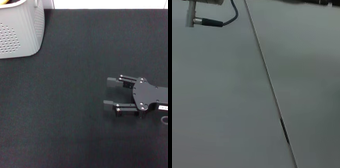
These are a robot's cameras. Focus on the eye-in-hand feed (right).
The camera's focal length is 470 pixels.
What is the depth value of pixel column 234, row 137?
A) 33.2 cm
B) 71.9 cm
B)
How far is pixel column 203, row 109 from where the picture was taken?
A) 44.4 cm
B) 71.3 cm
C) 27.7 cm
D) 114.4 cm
B)
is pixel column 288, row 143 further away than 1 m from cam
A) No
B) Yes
A)
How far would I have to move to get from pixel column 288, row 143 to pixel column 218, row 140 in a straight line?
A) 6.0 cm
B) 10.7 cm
B)
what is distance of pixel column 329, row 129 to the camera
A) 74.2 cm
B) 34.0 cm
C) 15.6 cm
A)
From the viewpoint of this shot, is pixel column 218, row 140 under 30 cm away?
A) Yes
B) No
B)
